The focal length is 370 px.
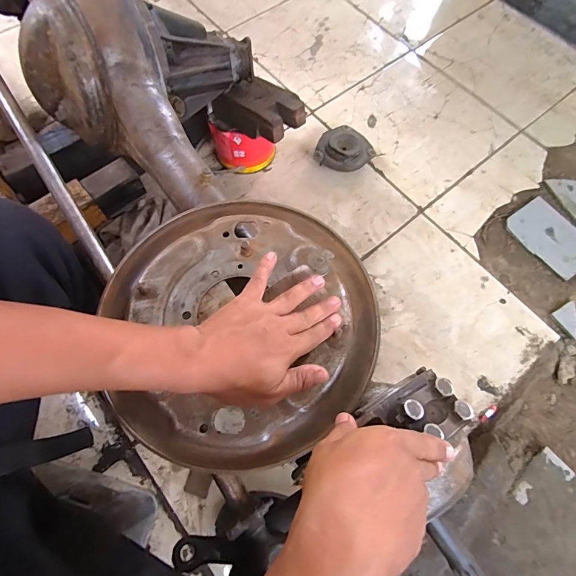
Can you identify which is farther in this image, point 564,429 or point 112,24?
point 564,429

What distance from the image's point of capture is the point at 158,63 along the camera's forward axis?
0.549m

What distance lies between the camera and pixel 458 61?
3.490 ft

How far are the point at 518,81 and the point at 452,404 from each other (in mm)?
1095

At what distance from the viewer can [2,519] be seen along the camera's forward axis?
0.331 m

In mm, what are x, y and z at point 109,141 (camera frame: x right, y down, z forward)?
(-299, -245, 615)

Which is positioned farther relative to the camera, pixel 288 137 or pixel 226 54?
pixel 288 137

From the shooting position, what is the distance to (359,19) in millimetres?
1128

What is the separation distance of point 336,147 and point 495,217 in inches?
16.37

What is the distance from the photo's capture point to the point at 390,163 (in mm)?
935

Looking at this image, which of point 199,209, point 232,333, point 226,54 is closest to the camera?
point 232,333

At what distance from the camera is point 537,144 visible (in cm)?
96.0

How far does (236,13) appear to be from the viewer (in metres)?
1.119

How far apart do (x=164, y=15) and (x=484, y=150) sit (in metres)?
0.802

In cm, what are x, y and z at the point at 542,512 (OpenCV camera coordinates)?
(44.2, 38.9, 65.4)

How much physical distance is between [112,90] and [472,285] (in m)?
0.770

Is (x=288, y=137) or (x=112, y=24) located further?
(x=288, y=137)

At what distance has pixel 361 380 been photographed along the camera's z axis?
0.391m

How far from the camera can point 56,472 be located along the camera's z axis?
1.924ft

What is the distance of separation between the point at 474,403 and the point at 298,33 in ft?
3.613

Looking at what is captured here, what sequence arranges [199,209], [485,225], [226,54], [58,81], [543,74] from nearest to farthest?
[199,209]
[58,81]
[226,54]
[485,225]
[543,74]

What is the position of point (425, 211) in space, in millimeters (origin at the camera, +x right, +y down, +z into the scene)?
(330, -186, 892)

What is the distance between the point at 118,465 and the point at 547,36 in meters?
1.598
